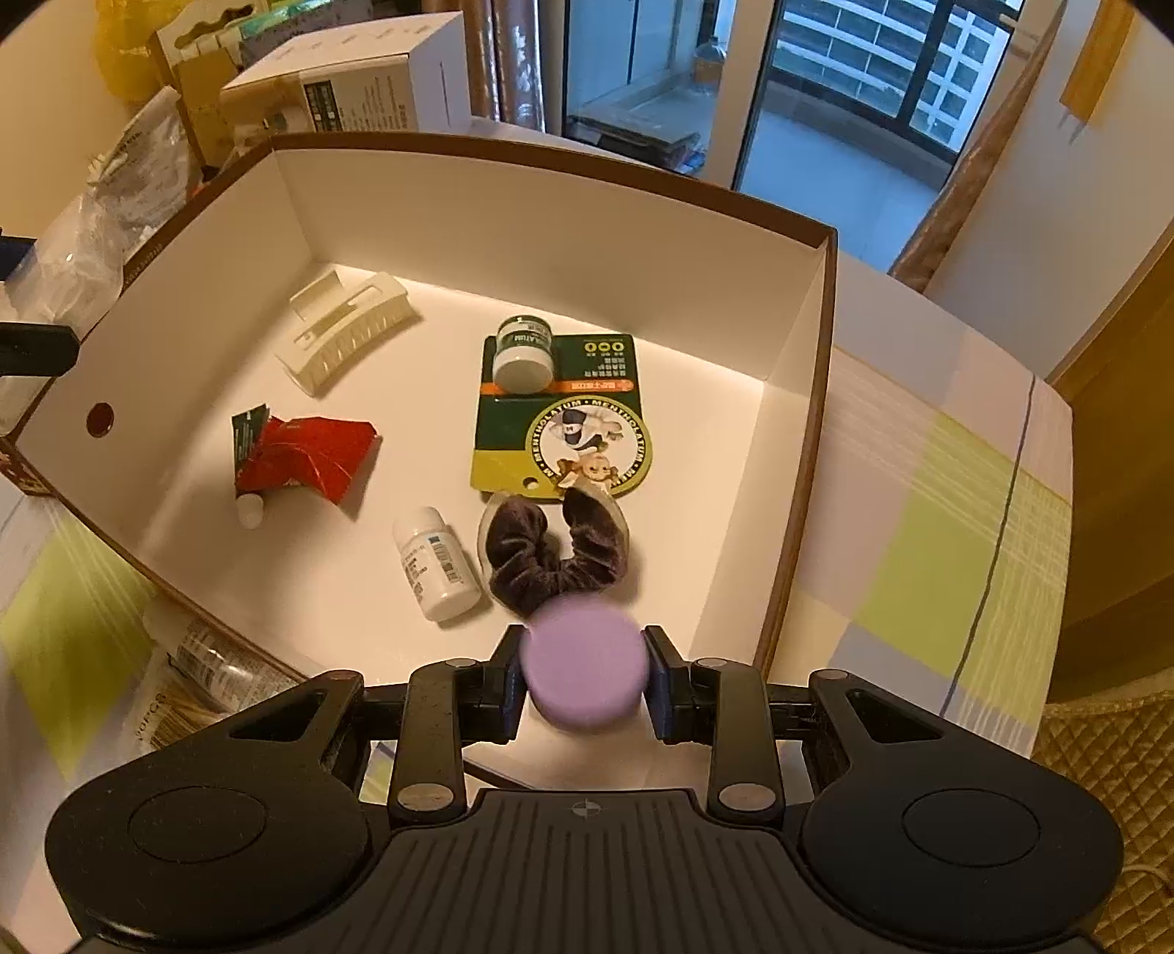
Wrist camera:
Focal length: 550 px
Question: Want the red tube closer to the image centre? Push it from which side, right or left?
[A] left
[B] right
Answer: [A]

Question: If the camera moved only as far as the purple bottle @ (585, 674) is away, would it still fall short of the red tube?
[A] no
[B] yes
Answer: [B]

Question: To blur out the red tube for privacy, which half of the image can stay sharp, left or right?
[A] left
[B] right
Answer: [B]

Question: Suppose you skip the red tube except when it is farther from the camera than the purple bottle @ (585, 674). Do you skip the red tube?
[A] no
[B] yes
Answer: [A]

Question: Cropping away the lower part of the picture bit by bit, which of the purple bottle @ (585, 674) or the red tube is the last to remain?
[A] the purple bottle
[B] the red tube
Answer: [B]

